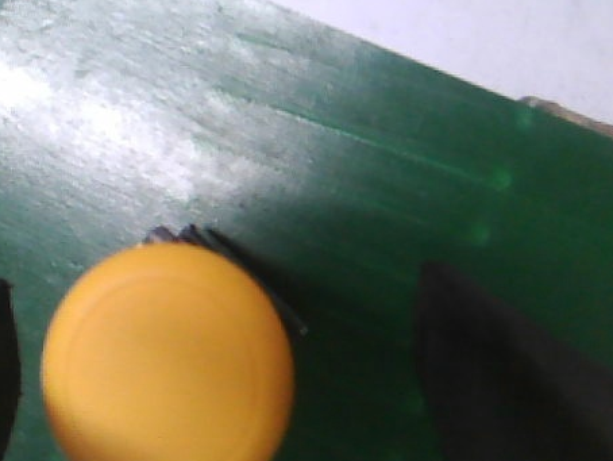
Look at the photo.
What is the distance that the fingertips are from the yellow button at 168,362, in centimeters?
2.0 centimeters.

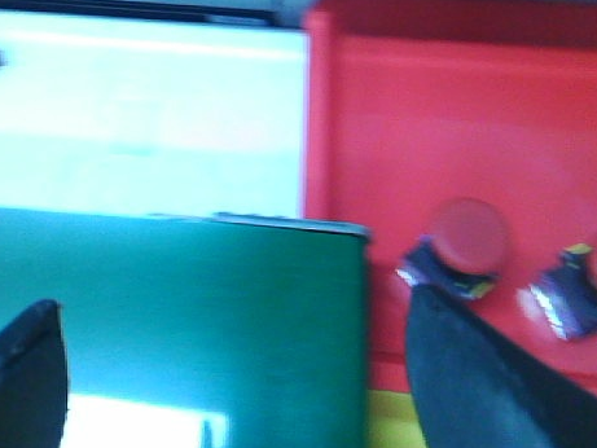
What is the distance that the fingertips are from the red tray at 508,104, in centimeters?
34.9 centimeters.

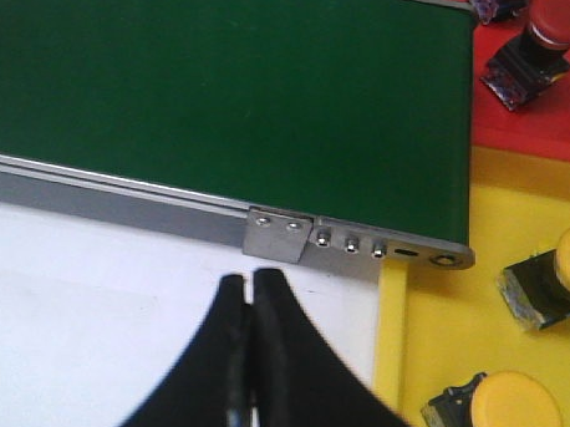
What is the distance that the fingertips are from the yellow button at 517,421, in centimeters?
19.3 centimeters.

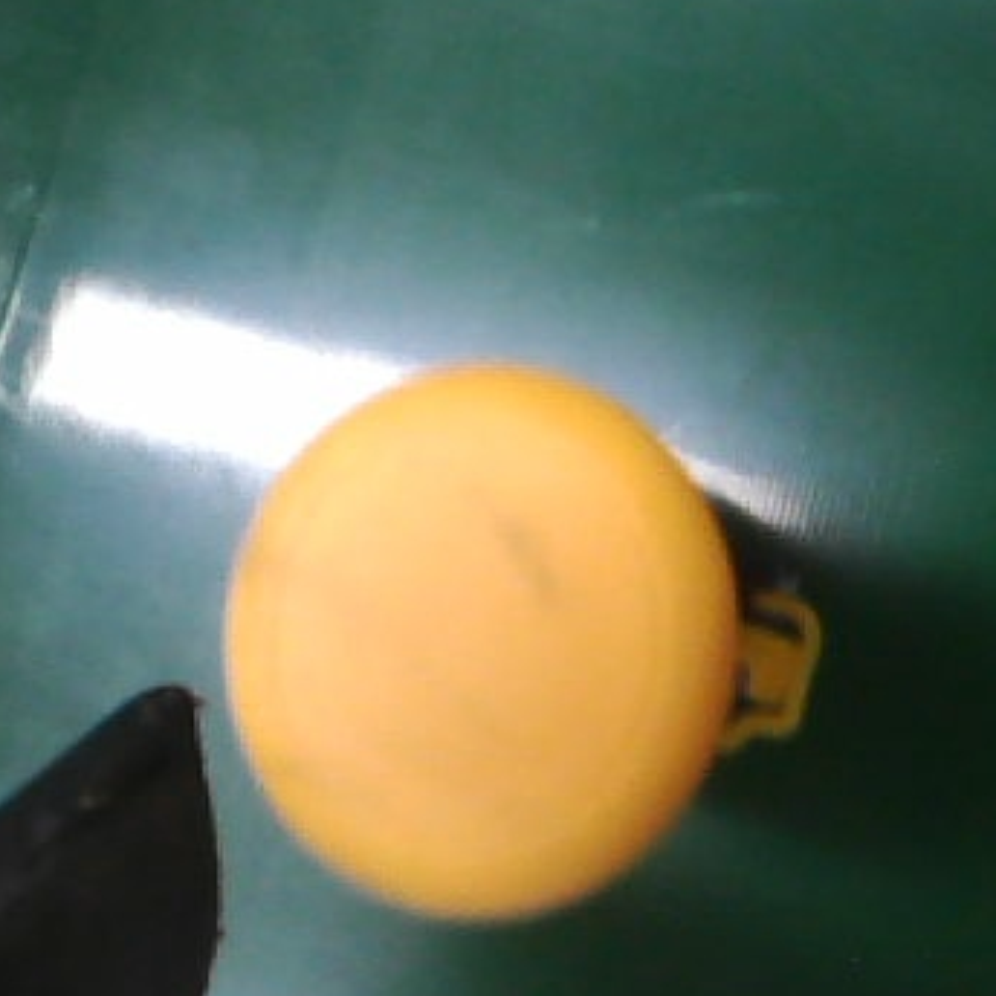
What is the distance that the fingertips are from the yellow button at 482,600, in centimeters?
2.3 centimeters.

